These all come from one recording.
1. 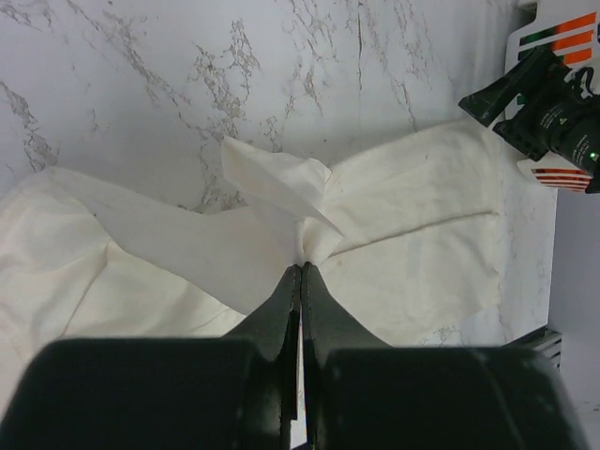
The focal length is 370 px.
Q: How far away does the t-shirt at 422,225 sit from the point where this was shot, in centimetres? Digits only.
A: 52.4
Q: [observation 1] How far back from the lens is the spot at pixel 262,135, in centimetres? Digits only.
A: 37.9
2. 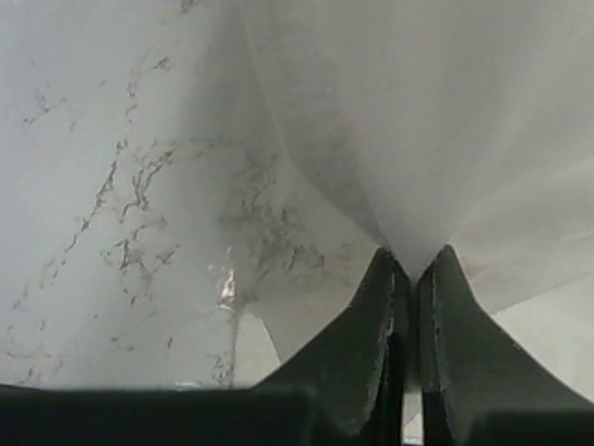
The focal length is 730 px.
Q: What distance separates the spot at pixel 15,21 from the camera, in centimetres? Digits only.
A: 20.7
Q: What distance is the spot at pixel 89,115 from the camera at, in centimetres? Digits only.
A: 22.3
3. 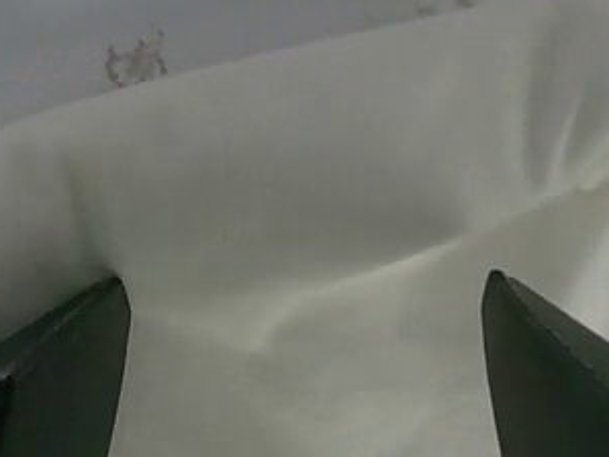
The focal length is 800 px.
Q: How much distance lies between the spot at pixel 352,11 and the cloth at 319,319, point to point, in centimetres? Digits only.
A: 6.8
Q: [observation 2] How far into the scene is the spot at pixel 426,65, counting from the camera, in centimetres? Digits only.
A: 23.2
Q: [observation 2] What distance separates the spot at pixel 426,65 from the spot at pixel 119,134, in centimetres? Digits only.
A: 9.7
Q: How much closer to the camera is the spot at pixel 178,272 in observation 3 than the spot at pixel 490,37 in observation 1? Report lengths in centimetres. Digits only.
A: 39.8
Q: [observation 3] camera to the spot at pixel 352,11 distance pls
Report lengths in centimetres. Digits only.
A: 17.1
